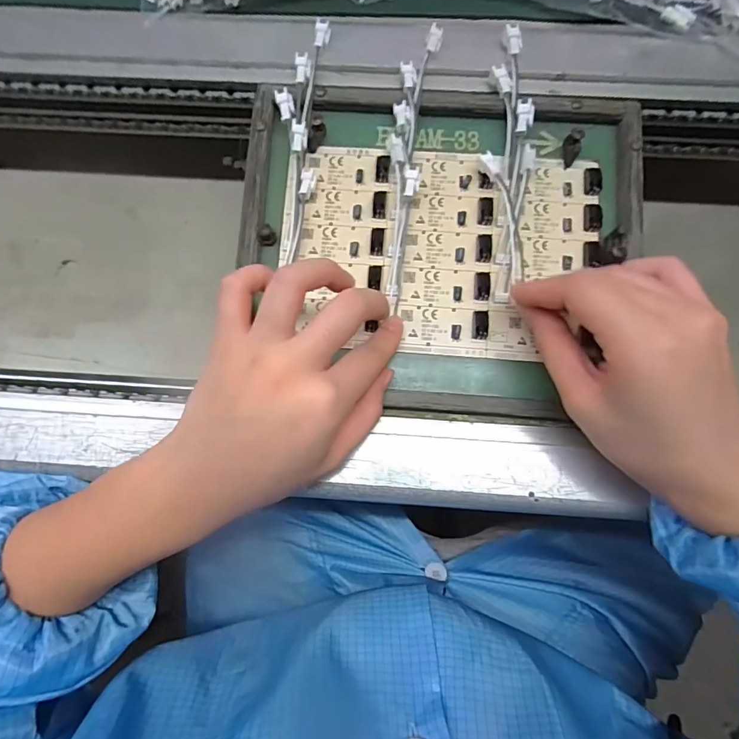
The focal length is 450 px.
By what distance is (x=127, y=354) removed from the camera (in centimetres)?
38.1

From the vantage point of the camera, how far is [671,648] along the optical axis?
0.43 metres

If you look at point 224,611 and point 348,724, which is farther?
point 224,611

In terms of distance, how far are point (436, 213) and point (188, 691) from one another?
0.33m

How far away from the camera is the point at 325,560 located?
16.45 inches

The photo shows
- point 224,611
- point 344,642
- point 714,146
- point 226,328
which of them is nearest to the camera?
point 226,328

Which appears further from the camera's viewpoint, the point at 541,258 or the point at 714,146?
the point at 714,146

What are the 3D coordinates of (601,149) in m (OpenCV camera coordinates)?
(0.146, -0.138, 0.295)

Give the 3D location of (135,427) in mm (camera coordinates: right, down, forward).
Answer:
(-137, 34, 256)

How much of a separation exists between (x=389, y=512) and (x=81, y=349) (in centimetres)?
31.7

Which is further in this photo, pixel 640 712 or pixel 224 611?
pixel 224 611

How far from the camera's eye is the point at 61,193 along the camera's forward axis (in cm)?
39.7

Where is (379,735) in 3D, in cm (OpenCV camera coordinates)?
(0.5, 19.5, 23.1)

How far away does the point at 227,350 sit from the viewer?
0.21 m

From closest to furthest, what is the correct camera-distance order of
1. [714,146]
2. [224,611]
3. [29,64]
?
[29,64]
[224,611]
[714,146]

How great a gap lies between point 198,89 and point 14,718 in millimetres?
382

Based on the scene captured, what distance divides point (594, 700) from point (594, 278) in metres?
0.28

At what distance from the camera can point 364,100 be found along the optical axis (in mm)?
289

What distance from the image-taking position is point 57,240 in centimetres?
39.7

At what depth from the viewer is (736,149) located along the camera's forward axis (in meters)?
0.48

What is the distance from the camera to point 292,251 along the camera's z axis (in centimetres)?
27.9

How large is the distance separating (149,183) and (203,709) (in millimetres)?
399

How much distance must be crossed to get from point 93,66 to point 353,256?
21.8cm
